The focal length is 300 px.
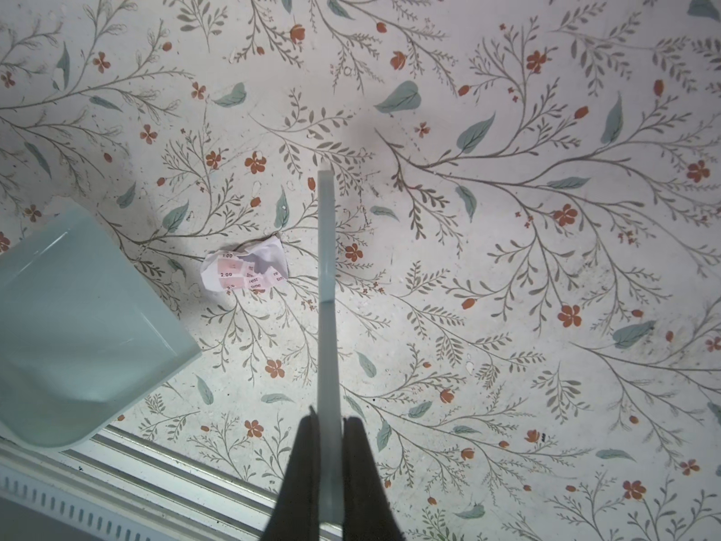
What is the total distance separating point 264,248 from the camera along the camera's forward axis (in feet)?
0.801

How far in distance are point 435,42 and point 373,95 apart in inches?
2.14

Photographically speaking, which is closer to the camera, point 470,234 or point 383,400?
point 470,234

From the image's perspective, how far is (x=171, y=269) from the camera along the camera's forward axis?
0.255m

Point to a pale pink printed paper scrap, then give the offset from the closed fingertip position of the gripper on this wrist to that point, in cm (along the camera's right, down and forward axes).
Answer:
(247, 269), offset (-8.7, -4.9, 15.6)

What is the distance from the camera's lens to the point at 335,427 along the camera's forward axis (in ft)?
0.287

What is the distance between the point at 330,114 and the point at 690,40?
247 millimetres

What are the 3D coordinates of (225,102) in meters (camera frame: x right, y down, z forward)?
(-0.107, -0.125, 0.229)

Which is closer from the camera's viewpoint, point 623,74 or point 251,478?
point 623,74

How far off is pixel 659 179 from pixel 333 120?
243mm

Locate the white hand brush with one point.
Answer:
[327,304]

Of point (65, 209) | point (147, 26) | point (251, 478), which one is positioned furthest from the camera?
point (251, 478)

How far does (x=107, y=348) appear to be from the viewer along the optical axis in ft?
0.699

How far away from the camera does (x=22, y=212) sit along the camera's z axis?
0.245 metres

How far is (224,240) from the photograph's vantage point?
9.89 inches

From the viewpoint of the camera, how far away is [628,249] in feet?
0.822

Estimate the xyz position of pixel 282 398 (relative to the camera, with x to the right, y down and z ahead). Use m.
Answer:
(-0.073, 0.111, 0.278)

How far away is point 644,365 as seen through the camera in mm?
268

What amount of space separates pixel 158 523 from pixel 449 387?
329mm
